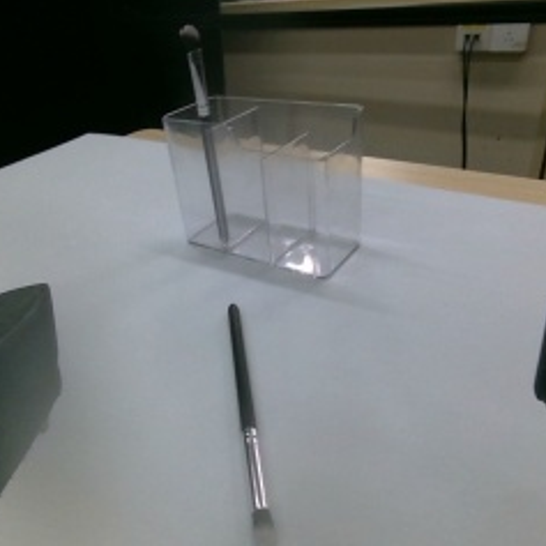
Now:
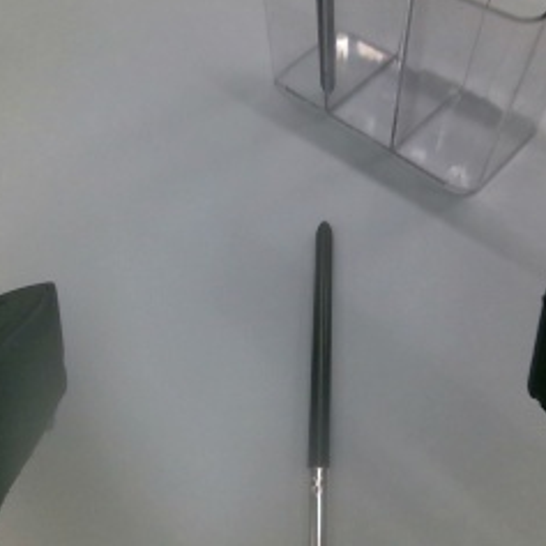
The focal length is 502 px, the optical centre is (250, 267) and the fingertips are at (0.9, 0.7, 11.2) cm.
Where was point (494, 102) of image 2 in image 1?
[329, 233]
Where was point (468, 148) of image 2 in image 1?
[319, 255]
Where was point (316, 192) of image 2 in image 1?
[225, 292]
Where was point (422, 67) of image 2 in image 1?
[281, 223]
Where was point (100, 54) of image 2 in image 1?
[56, 244]
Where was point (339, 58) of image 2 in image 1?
[230, 226]
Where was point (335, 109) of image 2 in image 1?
[231, 250]
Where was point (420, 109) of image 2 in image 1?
[285, 244]
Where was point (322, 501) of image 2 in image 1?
[258, 446]
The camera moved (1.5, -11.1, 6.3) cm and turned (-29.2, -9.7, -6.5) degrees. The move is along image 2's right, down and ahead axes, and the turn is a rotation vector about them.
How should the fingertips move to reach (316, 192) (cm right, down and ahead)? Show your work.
Match in image 1: (225, 292)
Lens distortion: small
Corrected for the turn = (225, 292) rotated by (29.2, 9.7, 6.5) degrees = (327, 19)
Shift in y = 19 − 192 = -173 px
Pixels from centre = 19 − 267 = -248 px
Depth = (focal length × move down − pixels from centre × move ahead) ÷ shift = (502 × (-11.1) − (-248) × 6.3) ÷ (-173) = (-5572.2 − (-1562.4)) ÷ (-173) = -4009.8 ÷ (-173) = 23.2 cm
Right of the camera = (x − centre x) × depth ÷ focal length = (316 − 250) × 23.2 ÷ 502 = 3.1 cm
Down from the camera = (y − centre y) × depth ÷ focal length = (192 − 267) × 23.2 ÷ 502 = -3.5 cm
Offset = (right, down, depth) − fingertips = (3.1, -3.5, 23.2) − (0.9, 0.7, 11.2) = (2.2, -4.2, 12.0) cm
If I closed now, would that point be between the fingertips? no
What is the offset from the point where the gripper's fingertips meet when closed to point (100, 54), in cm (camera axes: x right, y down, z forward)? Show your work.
Match in image 1: (56, 244)
Lens distortion: small
Corrected for the turn = (56, 244) rotated by (29.2, 9.7, 6.5) degrees = (145, -57)
Shift in y = -57 − 54 = -111 px
Pixels from centre = -57 − 267 = -324 px
Depth = (focal length × move down − pixels from centre × move ahead) ÷ shift = (502 × (-11.1) − (-324) × 6.3) ÷ (-111) = (-5572.2 − (-2041.2)) ÷ (-111) = -3531 ÷ (-111) = 31.8 cm
Right of the camera = (x − centre x) × depth ÷ focal length = (100 − 250) × 31.8 ÷ 502 = -9.5 cm
Down from the camera = (y − centre y) × depth ÷ focal length = (54 − 267) × 31.8 ÷ 502 = -13.5 cm
Offset = (right, down, depth) − fingertips = (-9.5, -13.5, 31.8) − (0.9, 0.7, 11.2) = (-10.4, -14.2, 20.6) cm
If I closed now, would that point be between the fingertips? no
